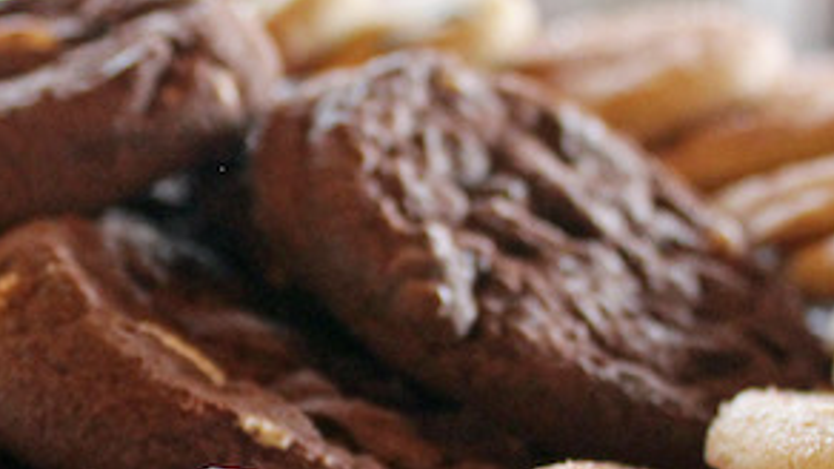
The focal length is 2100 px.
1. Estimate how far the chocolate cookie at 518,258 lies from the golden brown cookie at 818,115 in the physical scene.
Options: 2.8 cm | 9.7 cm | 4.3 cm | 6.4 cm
9.7 cm
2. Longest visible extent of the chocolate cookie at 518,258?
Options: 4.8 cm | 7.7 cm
7.7 cm
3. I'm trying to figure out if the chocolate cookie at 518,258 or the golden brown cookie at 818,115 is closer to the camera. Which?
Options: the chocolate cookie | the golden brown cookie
the chocolate cookie
